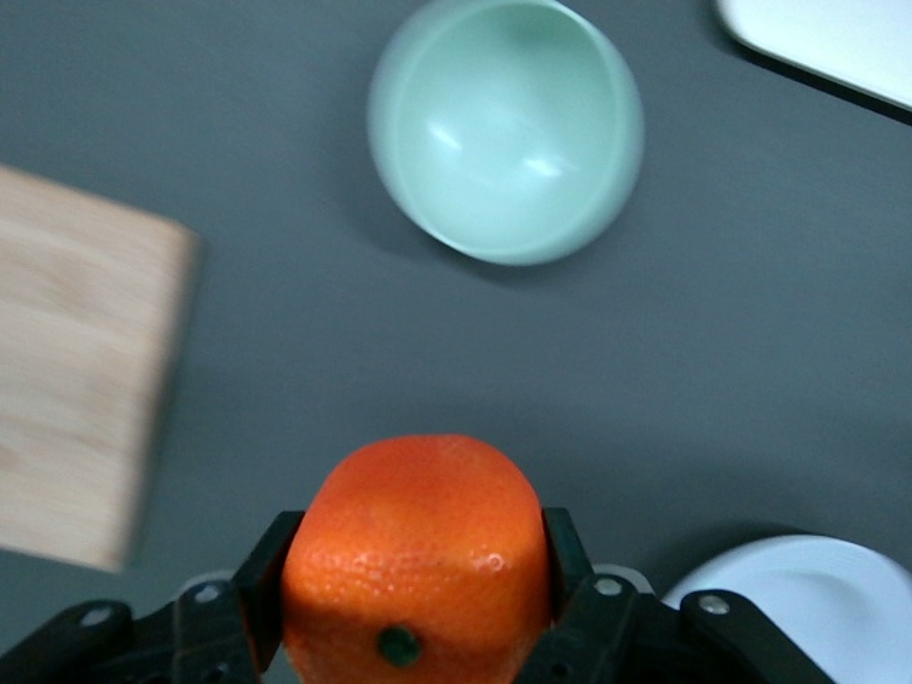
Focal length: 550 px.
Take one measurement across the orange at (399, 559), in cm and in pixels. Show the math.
Physical size: about 6.1 cm
Endpoints: (287, 559), (547, 559)
Size in the image = 547 - 287 = 260 px
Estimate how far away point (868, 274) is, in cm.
37.5
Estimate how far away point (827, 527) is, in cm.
41.3
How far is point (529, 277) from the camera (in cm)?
35.9
